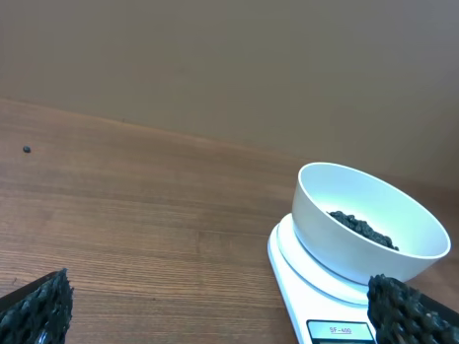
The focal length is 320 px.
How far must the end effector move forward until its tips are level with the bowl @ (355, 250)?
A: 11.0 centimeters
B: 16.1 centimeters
B
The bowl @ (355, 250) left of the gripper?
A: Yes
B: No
B
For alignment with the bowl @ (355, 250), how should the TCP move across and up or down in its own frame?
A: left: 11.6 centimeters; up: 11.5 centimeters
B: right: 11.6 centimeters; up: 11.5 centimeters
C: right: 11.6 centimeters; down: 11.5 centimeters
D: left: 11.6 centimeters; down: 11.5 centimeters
C
